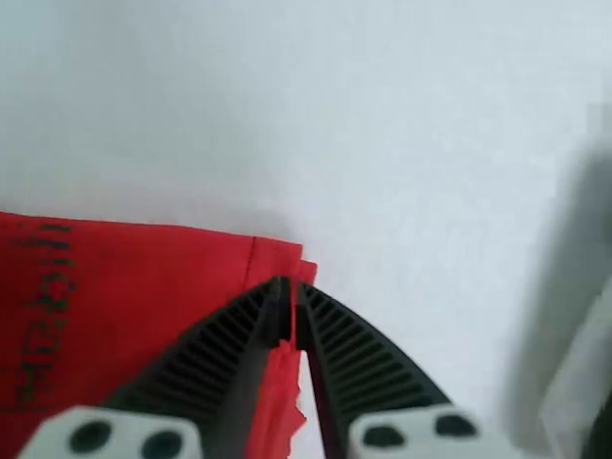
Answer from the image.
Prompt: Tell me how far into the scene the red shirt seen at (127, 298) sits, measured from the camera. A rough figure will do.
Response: 150 mm.

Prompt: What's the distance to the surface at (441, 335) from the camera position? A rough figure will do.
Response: 169 mm.

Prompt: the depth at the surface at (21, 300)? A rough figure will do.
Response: 147 mm.

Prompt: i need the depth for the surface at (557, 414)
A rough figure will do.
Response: 161 mm.

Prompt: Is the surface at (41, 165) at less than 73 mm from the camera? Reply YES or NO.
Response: NO.

